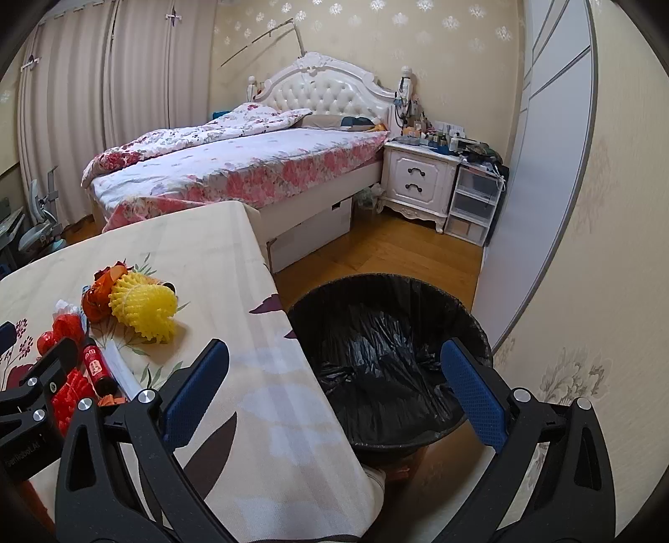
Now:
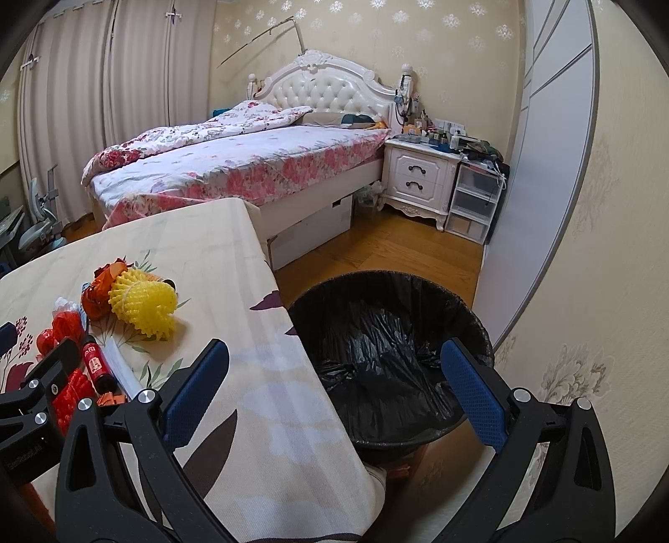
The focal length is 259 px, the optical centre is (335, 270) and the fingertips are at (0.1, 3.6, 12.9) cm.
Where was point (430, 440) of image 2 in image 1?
[429, 442]
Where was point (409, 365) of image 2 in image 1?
[408, 367]
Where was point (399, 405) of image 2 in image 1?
[399, 408]
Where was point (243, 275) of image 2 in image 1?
[242, 277]
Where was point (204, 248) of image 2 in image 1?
[204, 251]
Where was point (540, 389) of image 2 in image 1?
[539, 391]
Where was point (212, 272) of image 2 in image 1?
[212, 274]
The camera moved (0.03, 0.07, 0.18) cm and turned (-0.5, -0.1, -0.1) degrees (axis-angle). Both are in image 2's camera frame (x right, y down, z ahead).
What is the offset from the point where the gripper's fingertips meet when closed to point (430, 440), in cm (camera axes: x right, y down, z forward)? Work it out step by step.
Match in image 1: (429, 442)
Lens distortion: too large to triangulate
Estimated depth ≈ 18.8 cm
Right of the camera ≈ 8.7 cm
Down from the camera ≈ 15.7 cm
Offset = (right, down, depth) - fingertips = (8.7, 15.7, 18.8) - (0.1, 3.6, 12.9) = (8.6, 12.1, 5.9) cm
Between the fingers? no
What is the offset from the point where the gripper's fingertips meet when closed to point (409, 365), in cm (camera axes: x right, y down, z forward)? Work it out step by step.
Match in image 1: (408, 367)
Lens distortion: small
Without the rotation = (408, 367) rotated by (0.5, 0.1, 0.1) degrees = (408, 365)
Parallax in x = 408 - 409 = -1 px, too small to triangulate
Estimated depth ≈ 32.2 cm
Right of the camera ≈ 9.9 cm
Down from the camera ≈ 12.8 cm
Offset = (right, down, depth) - fingertips = (9.9, 12.8, 32.2) - (0.1, 3.6, 12.9) = (9.8, 9.2, 19.3) cm
Between the fingers? no
